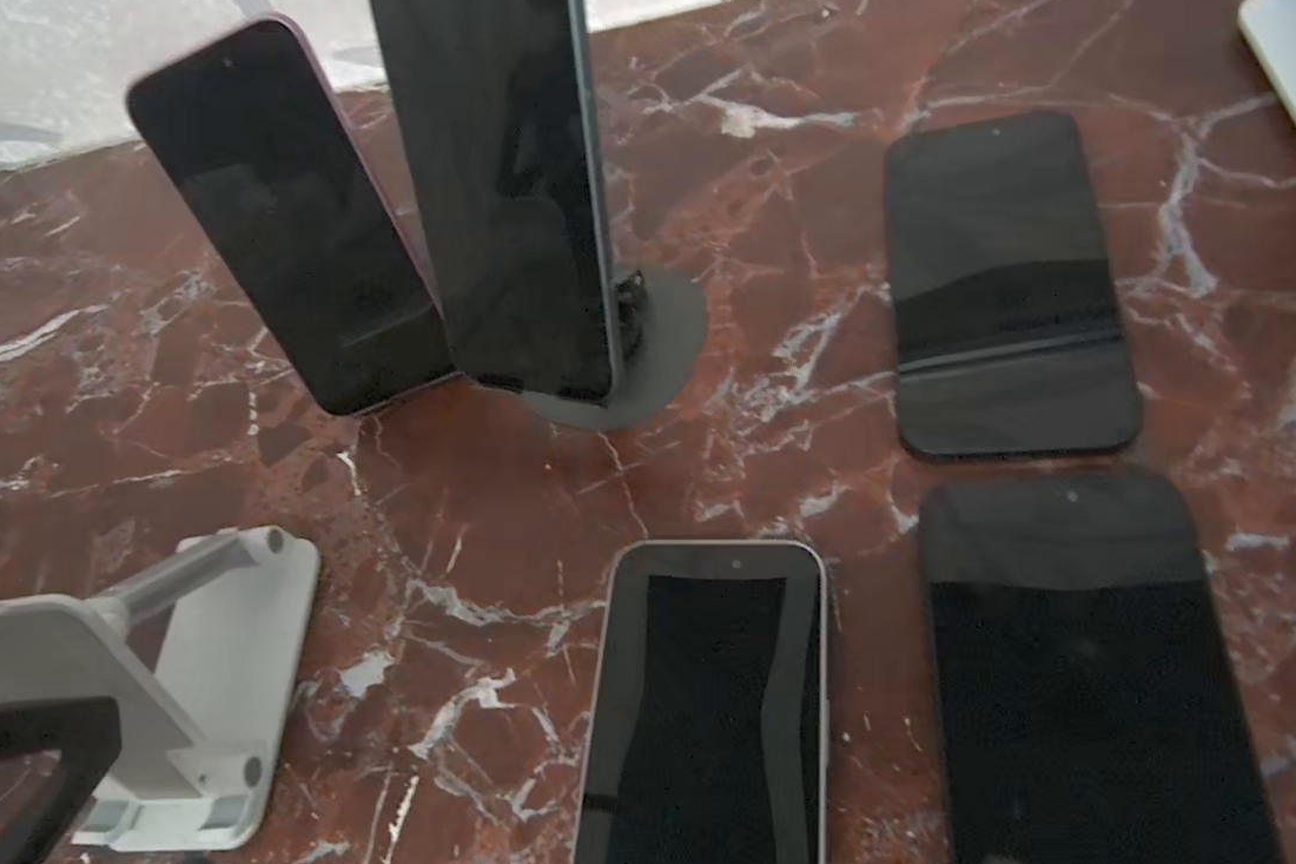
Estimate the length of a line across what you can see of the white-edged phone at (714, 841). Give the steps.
Actual size ≈ 7.0 cm
Edges: (576, 840), (824, 842)
Size in the image = √((824 - 576)² + (842 - 840)²) = 248 px
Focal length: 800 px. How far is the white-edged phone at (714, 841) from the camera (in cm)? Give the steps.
Distance = focal length · actual size / size in the image = 800 · 7.0 / 248 = 22.6 cm
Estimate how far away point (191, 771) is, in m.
0.27
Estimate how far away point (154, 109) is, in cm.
29.0
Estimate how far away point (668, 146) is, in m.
0.40
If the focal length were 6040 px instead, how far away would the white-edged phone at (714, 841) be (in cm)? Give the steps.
Distance = focal length · actual size / size in the image = 6040 · 7.0 / 248 = 170.5 cm
